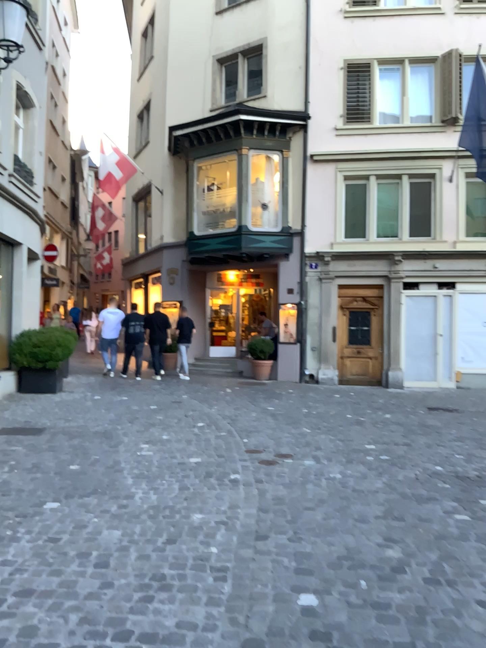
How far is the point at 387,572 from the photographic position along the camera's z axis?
287 centimetres

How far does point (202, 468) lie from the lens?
4.99m

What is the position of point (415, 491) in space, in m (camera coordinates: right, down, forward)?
(1.37, 1.38, 4.32)

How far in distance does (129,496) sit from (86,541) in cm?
89

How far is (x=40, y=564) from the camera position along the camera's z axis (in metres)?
2.90

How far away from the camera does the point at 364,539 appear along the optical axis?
3.33 m

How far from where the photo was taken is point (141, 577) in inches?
109

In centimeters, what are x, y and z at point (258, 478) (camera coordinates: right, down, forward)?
(14, 139, 471)

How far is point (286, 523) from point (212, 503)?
2.10 ft

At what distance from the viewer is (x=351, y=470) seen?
495 centimetres

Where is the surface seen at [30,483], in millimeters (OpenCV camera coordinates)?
(-1681, 1323, 4340)

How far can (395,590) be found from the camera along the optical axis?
105 inches

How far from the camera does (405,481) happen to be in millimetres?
4609

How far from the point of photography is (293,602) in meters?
2.55
